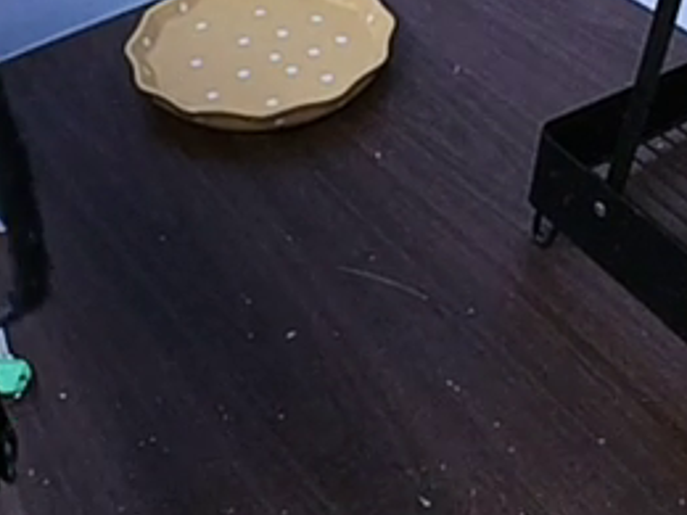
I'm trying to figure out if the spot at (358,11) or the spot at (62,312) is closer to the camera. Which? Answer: The spot at (62,312), it seems.
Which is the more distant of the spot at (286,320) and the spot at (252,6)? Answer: Farther: the spot at (252,6)
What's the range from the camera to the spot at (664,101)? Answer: It's 21.4 in away.
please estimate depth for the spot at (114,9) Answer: About 30.7 in.
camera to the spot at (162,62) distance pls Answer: The camera is 25.1 in from the spot at (162,62).
